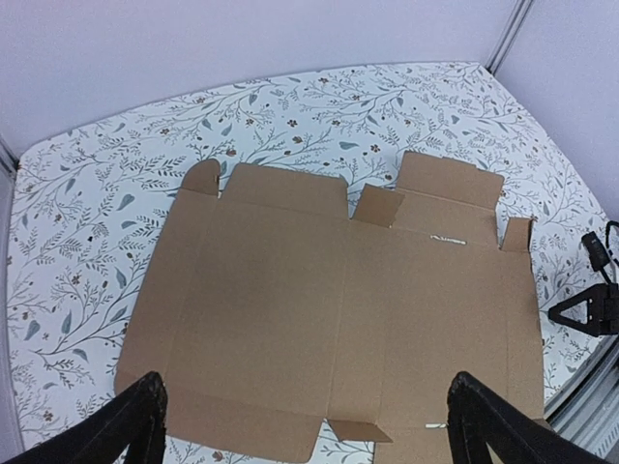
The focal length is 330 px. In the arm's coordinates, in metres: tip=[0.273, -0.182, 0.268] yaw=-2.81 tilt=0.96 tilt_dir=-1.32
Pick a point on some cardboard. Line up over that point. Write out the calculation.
Cardboard: at (286, 314)
Going straight down, the gripper lands at: (278, 399)
Gap right in the picture ≈ 0.007 m
Gap up in the picture ≈ 0.098 m
Picture right, in the arm's axes = (cos(yaw), sin(yaw)) = (cos(-2.81), sin(-2.81)) = (-0.946, -0.326)
Picture up, in the arm's axes = (-sin(yaw), cos(yaw)) = (0.326, -0.946)
Move = gap right × picture right + gap up × picture up = 0.007 × (-0.946, -0.326) + 0.098 × (0.326, -0.946) = (0.025, -0.095) m
New position = tip + move = (0.273, -0.182) + (0.025, -0.095) = (0.298, -0.277) m
Length of the move = √(0.025² + (-0.095)²) = 0.098 m
Lined up before the move (within 0.02 m)? 0.098 ≥ 0.02, so no
